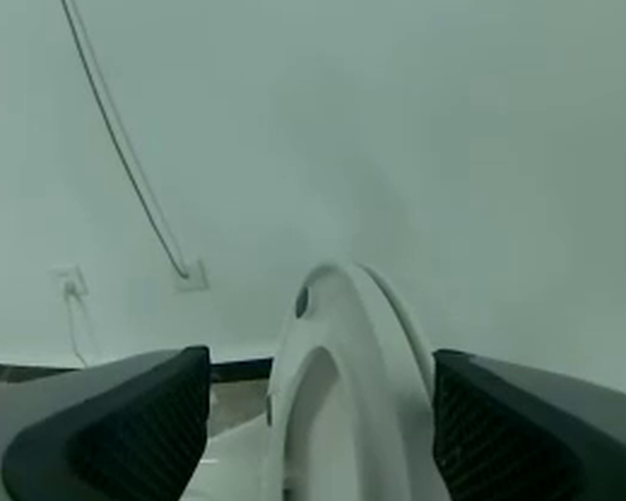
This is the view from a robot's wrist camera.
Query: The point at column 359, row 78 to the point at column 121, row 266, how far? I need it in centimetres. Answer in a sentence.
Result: The straight-line distance between the point at column 359, row 78 and the point at column 121, row 266 is 72.8 cm.
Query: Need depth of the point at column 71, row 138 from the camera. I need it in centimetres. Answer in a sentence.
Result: The distance between the lens and the point at column 71, row 138 is 68.9 cm.
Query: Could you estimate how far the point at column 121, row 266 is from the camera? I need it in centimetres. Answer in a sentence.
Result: The depth of the point at column 121, row 266 is 87.0 cm.
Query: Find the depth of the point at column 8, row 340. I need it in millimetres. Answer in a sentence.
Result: The z-distance from the camera to the point at column 8, row 340 is 980 mm.
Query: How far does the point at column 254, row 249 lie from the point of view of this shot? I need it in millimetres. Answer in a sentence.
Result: In this image, the depth of the point at column 254, row 249 is roughly 877 mm.
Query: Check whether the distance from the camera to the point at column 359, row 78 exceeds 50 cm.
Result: Yes.
